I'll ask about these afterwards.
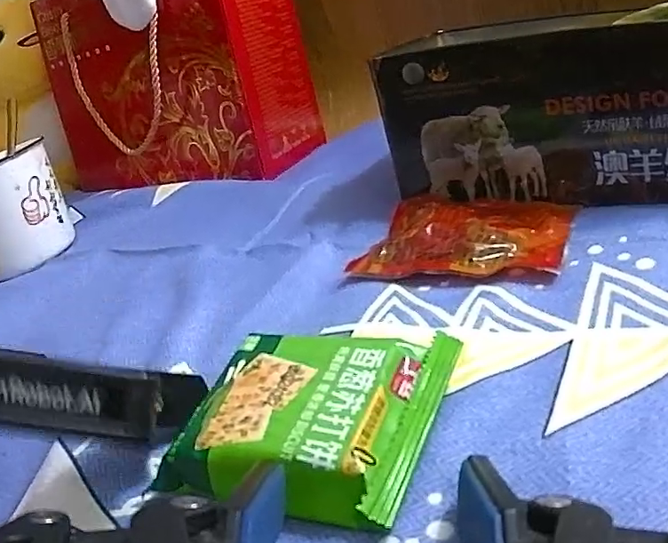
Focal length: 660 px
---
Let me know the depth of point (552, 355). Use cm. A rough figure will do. 20cm
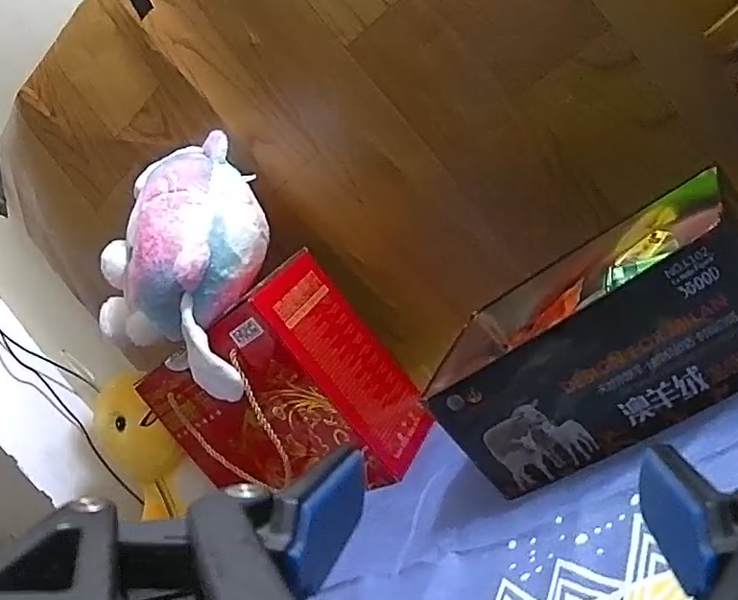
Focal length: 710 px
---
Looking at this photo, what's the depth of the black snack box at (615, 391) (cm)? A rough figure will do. 36cm
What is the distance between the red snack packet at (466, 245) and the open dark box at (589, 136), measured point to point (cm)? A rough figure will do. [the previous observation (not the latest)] 8cm
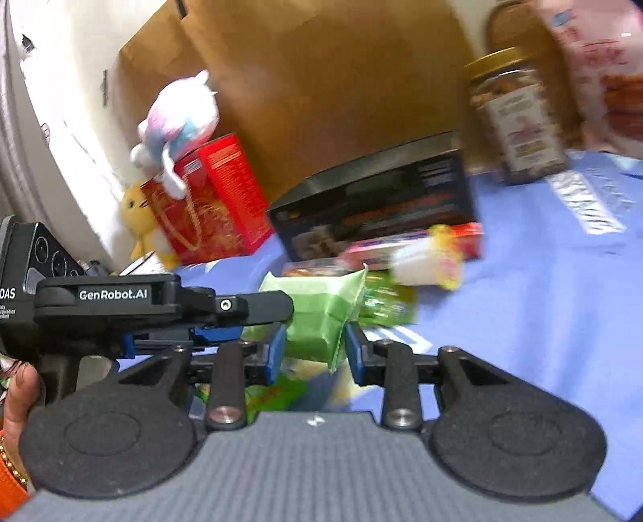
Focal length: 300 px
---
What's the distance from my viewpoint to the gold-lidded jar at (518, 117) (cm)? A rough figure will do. 25cm
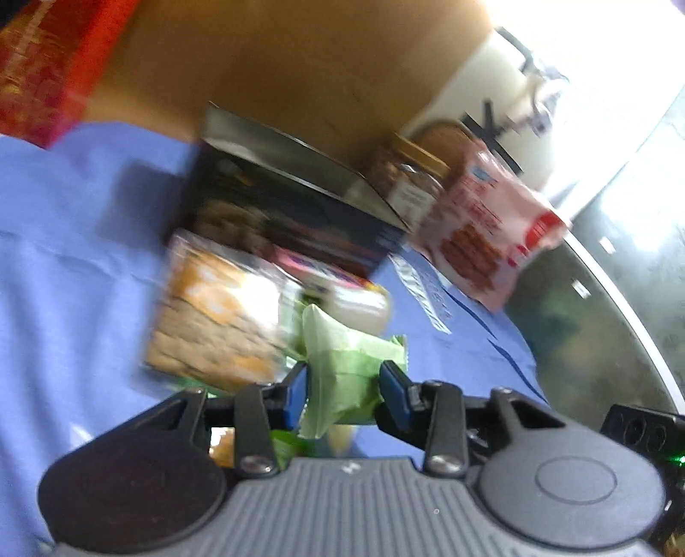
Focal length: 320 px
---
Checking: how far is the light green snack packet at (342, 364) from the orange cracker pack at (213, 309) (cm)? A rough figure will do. 8cm
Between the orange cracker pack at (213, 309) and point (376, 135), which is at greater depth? point (376, 135)
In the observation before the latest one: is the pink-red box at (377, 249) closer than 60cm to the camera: yes
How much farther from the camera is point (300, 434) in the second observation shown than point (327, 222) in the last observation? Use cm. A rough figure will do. 36cm
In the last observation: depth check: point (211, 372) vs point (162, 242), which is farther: point (162, 242)
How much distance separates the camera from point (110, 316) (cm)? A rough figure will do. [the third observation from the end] 67cm
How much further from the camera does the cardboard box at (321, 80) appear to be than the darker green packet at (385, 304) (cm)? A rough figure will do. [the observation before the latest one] 18cm
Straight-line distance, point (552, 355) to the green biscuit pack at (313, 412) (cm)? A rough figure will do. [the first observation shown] 8cm
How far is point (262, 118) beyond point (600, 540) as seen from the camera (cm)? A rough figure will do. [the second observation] 31cm
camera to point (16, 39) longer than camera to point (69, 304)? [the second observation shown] no
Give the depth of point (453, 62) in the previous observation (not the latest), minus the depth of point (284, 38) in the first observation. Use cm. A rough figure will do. -18cm
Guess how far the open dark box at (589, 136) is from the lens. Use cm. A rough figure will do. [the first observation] 28cm
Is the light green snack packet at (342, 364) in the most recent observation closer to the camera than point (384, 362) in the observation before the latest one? no
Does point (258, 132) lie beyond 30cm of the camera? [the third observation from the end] yes
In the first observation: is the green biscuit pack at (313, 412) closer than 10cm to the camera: no
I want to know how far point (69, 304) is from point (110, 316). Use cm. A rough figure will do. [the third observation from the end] 23cm
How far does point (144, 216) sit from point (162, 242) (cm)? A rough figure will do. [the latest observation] 3cm
